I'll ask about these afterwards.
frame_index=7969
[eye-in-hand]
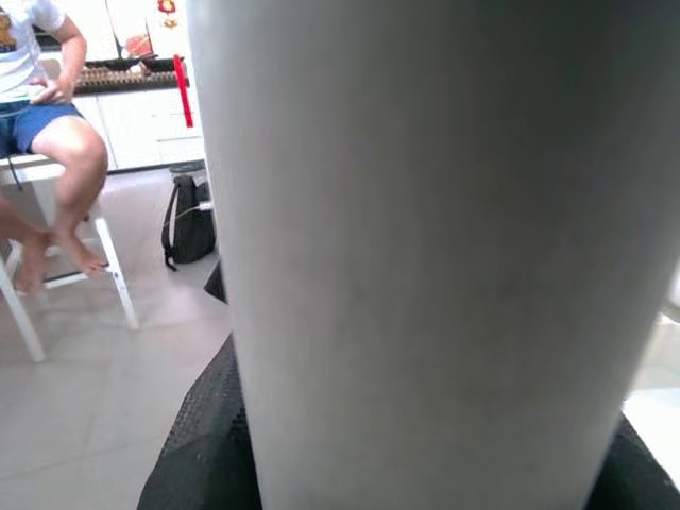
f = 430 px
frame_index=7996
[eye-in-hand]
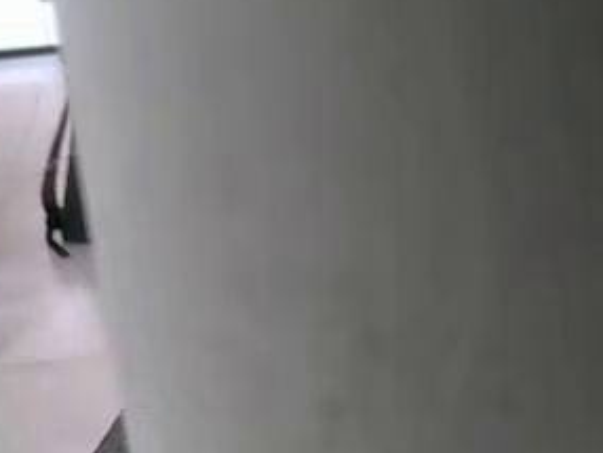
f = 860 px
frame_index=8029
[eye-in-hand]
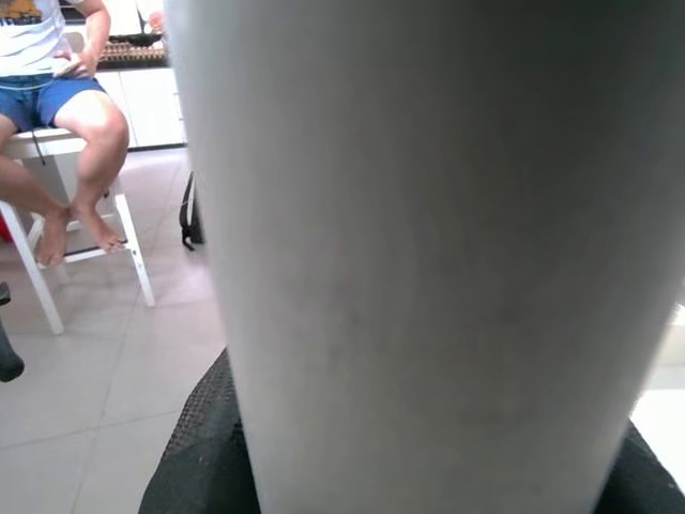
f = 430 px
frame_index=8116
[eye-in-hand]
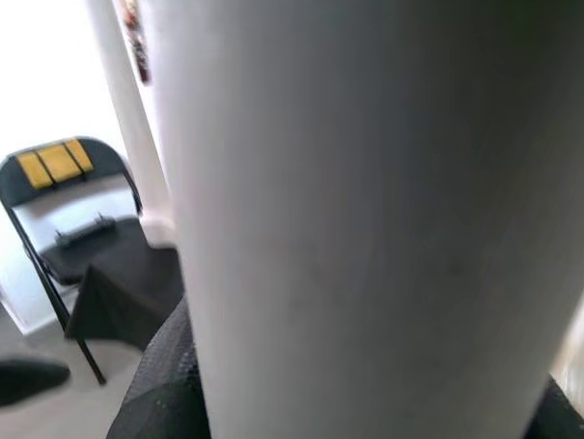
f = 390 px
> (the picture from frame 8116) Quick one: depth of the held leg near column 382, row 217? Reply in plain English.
Roughly 1.9 inches.
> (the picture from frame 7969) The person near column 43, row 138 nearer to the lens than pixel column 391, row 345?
No.
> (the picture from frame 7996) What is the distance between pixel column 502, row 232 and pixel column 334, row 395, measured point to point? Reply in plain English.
Roughly 0.6 inches in a straight line.
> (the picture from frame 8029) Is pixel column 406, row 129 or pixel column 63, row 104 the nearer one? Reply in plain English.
Going with pixel column 406, row 129.
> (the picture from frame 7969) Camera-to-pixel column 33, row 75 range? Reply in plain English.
Roughly 48.0 inches from the viewpoint.
